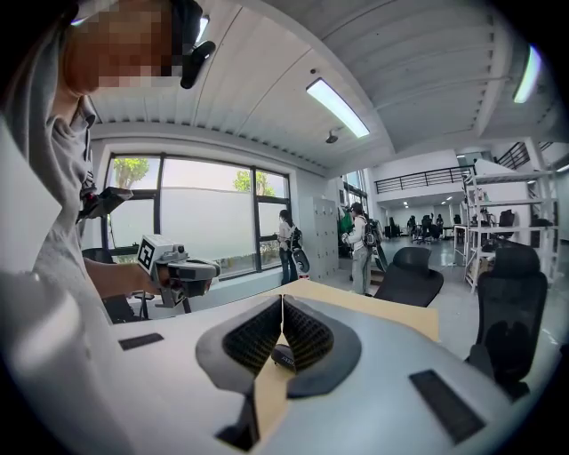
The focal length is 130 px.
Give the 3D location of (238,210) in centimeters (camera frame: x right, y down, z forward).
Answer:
(-86.2, -36.9, 250.0)

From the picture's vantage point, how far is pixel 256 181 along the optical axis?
2730 millimetres

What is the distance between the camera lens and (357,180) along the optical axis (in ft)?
15.647

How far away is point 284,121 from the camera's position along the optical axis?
1755 millimetres

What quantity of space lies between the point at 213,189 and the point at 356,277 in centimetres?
286.7

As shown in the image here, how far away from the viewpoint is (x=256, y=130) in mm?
1914

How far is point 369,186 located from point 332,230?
3.097 metres

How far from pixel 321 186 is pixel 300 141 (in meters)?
1.465

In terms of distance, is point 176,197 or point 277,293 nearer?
point 277,293

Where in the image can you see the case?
[282,357]

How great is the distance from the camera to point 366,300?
0.671m

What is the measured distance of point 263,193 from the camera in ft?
9.343

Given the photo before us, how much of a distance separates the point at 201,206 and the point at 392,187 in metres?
5.933

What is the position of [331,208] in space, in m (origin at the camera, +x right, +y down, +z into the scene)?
(1.096, -0.482, 2.973)

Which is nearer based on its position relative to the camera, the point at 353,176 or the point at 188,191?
the point at 188,191

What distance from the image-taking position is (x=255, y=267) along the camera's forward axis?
264.8cm

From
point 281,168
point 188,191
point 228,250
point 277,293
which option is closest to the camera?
point 277,293

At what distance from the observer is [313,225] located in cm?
264.8
